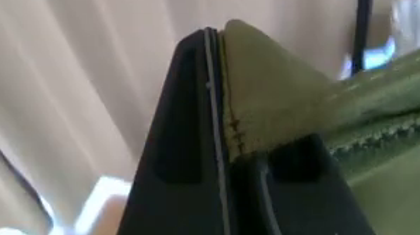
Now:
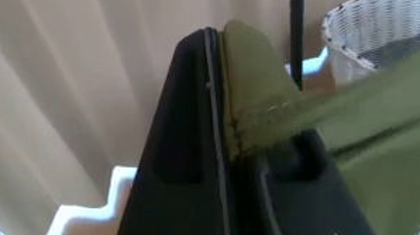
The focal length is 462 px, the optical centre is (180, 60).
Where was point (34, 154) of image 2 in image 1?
[79, 121]
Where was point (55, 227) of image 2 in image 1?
[94, 197]
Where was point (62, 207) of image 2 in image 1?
[102, 178]
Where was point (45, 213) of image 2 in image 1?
[86, 183]
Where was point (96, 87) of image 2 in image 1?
[146, 59]
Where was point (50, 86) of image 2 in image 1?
[99, 53]
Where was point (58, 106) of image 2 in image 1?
[106, 74]
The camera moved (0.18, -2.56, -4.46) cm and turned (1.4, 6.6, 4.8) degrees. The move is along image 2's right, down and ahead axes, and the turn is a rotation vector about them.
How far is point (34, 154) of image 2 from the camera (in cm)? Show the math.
Same point in image 1: (79, 121)
Lens distortion: small
With the camera's turn undone = (79, 121) rotated by (-1.4, -6.6, -4.8) degrees = (27, 146)
Disparity in y = 146 - 154 = -8 px, too small to triangulate
Estimated depth ≈ 93.5 cm
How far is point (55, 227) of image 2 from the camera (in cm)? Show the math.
Same point in image 1: (94, 197)
Lens distortion: small
With the camera's turn undone = (94, 197) rotated by (-1.4, -6.6, -4.8) degrees = (49, 223)
Disparity in x = 49 - 55 = -6 px, too small to triangulate
Estimated depth ≈ 110.8 cm
